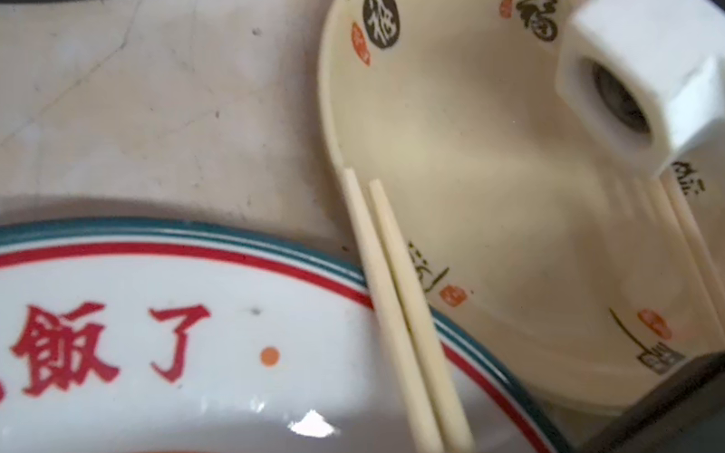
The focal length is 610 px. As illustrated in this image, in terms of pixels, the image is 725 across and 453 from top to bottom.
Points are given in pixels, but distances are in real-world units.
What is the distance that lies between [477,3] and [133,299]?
0.468 ft

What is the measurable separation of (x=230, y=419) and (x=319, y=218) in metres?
0.05

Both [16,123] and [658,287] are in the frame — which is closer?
[16,123]

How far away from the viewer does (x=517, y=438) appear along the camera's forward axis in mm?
132

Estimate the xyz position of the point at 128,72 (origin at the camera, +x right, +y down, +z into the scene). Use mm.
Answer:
(-55, -34, 153)

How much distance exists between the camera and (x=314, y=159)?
0.16 metres

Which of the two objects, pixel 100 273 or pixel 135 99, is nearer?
pixel 100 273

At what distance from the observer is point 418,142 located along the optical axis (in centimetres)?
16.9

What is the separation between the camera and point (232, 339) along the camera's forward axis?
122 mm

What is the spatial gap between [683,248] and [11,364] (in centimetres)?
17.3

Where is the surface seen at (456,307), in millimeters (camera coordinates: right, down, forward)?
(24, 19, 148)

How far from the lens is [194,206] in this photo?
0.15 meters

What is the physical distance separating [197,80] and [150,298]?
64 millimetres

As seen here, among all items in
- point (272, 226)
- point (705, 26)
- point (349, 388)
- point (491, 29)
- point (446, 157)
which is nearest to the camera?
point (705, 26)

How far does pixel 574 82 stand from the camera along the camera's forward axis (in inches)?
4.69

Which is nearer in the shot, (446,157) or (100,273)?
(100,273)

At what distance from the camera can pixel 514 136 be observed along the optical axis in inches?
7.38

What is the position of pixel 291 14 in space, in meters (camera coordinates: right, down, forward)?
(-0.019, -0.057, 0.179)

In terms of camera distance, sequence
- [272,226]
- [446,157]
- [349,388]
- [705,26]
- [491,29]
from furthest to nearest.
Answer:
[491,29], [446,157], [272,226], [349,388], [705,26]

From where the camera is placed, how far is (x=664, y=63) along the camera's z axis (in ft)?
0.34

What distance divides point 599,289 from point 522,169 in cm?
4.0

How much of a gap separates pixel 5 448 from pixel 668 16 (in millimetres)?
132

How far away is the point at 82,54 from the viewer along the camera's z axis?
0.495 feet
